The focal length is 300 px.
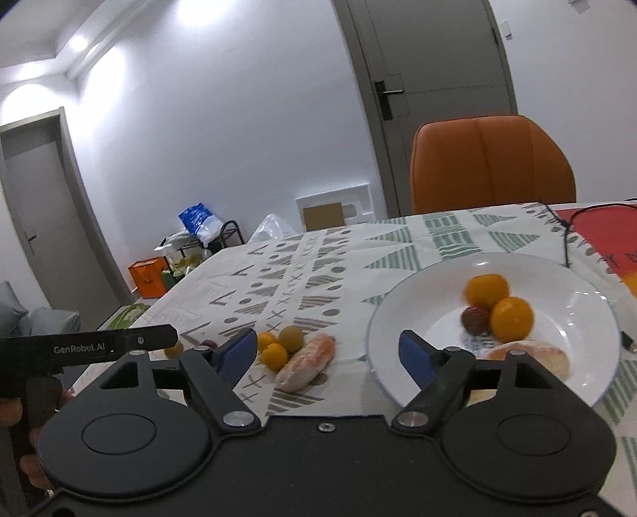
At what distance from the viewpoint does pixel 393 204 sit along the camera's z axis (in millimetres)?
1705

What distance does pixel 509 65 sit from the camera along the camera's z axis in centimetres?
114.4

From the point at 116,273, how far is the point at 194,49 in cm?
200.3

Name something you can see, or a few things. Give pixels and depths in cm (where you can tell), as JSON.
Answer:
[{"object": "plum", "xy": [475, 320], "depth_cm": 22.1}, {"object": "white plate", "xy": [398, 318], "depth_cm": 24.8}, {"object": "black cable", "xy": [565, 225]}]

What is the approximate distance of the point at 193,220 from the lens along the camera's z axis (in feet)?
6.019

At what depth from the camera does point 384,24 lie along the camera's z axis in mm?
1221

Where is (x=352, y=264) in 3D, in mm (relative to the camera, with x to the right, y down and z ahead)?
(36, 2, 410)

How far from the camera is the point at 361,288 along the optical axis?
0.349m

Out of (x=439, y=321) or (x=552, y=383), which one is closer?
(x=552, y=383)

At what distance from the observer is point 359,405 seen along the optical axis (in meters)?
0.207

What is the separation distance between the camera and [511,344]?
7.23 inches

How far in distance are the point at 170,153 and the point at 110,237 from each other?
3.617ft

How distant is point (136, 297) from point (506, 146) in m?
2.983

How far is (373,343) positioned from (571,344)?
0.168 m

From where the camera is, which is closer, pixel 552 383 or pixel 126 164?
pixel 552 383

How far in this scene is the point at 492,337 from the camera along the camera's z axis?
0.722ft

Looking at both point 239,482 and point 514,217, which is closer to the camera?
point 239,482

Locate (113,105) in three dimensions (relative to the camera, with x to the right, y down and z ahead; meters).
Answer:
(-1.755, -1.287, 1.707)
